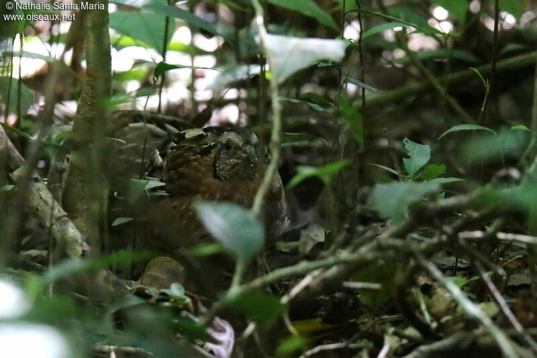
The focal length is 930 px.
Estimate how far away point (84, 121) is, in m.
0.991
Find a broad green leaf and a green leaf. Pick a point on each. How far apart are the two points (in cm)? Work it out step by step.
Broad green leaf: at (91, 264), depth ~ 64.6 cm
Green leaf: at (300, 53), depth ~ 66.5 cm
Offset across the image ~ 20.9 cm
Depth offset = 66.5 - 64.6 = 1.9 cm
Straight-line distance = sqrt(offset across the image**2 + depth offset**2) = sqrt(20.9**2 + 1.9**2) = 21.0 cm
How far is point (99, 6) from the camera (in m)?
0.894
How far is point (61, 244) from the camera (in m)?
0.913
